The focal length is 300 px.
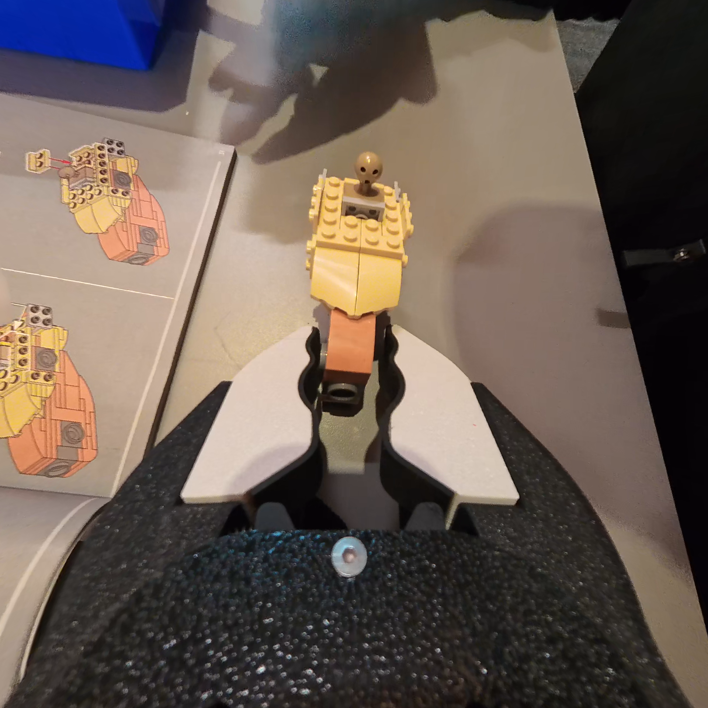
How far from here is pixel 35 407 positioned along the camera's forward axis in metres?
0.120

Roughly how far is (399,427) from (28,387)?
0.499 feet

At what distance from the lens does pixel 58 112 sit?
15.5 centimetres

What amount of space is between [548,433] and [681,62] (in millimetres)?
205

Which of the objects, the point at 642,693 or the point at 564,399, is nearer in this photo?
the point at 642,693

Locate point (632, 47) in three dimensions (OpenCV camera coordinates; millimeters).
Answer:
(169, -186, 180)

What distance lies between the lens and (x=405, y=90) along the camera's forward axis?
0.200 metres

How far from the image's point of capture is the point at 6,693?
0.076 m

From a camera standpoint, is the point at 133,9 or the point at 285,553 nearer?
the point at 285,553

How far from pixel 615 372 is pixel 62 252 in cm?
29.2

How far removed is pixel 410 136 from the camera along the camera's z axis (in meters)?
0.191

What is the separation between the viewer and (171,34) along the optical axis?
0.182 metres

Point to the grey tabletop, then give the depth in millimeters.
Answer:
(479,160), 195 millimeters

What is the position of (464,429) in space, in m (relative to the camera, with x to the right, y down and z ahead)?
(0.029, 0.020, 0.077)

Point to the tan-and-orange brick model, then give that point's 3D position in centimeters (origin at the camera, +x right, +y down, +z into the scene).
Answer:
(358,245), at (0.2, -3.9, 10.8)

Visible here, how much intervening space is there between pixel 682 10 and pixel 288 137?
217 millimetres

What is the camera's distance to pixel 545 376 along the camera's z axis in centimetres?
16.3

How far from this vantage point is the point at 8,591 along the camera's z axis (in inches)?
3.17
